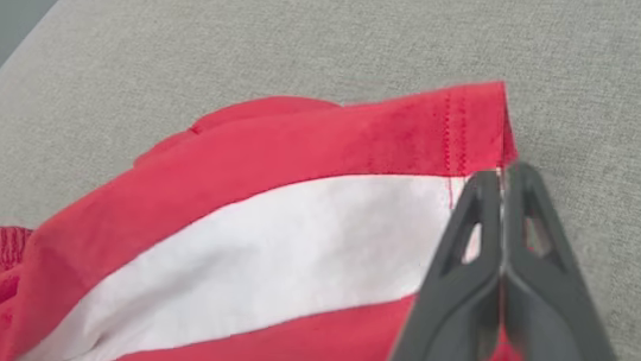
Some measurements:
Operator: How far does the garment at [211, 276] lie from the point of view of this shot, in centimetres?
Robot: 18.3 cm
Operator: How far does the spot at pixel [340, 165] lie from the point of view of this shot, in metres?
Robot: 0.166 m
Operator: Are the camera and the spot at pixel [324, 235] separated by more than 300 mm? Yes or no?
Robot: no
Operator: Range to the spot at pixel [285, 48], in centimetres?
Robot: 34.3 cm
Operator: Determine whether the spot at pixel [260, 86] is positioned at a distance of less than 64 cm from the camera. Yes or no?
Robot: yes
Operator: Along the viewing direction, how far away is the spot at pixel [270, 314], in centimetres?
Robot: 16.9 cm
